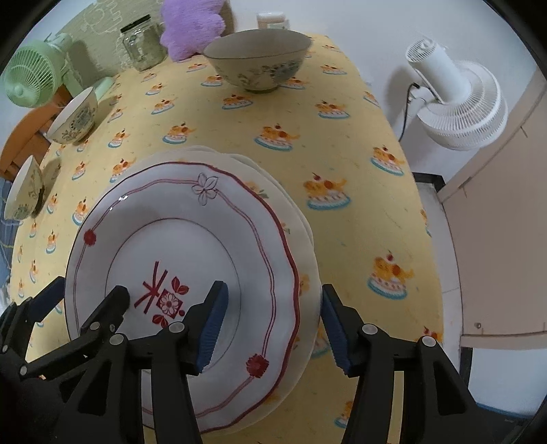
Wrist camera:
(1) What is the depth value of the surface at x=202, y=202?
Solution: 130 mm.
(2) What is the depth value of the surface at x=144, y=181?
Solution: 132 mm.
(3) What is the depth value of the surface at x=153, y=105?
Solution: 238 mm.
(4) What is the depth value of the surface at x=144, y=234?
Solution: 138 mm.
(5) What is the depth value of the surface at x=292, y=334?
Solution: 97 mm.
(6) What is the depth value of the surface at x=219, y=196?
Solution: 126 mm.
